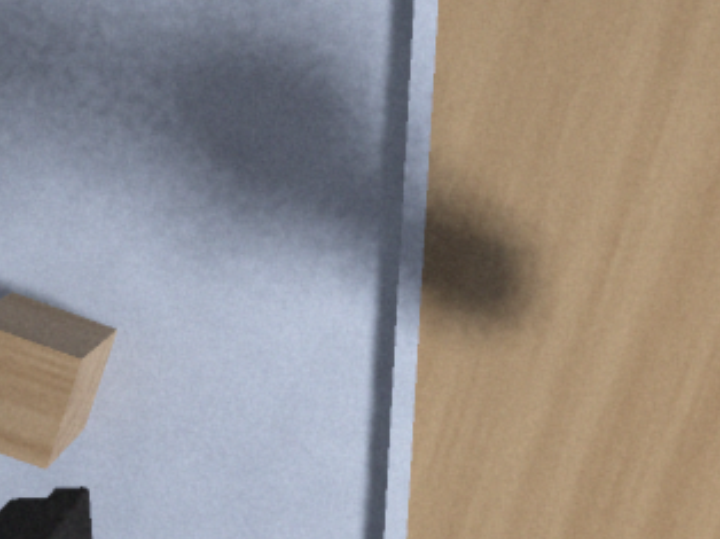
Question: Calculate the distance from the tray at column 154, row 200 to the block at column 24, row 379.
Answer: The tray at column 154, row 200 and the block at column 24, row 379 sit about 4.3 cm from each other.

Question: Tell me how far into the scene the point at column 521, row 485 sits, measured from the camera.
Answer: Seen from the camera, the point at column 521, row 485 lies at a depth of 22.2 cm.

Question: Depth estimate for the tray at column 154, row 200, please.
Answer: From the viewpoint of this photo, the tray at column 154, row 200 is 21.3 cm away.

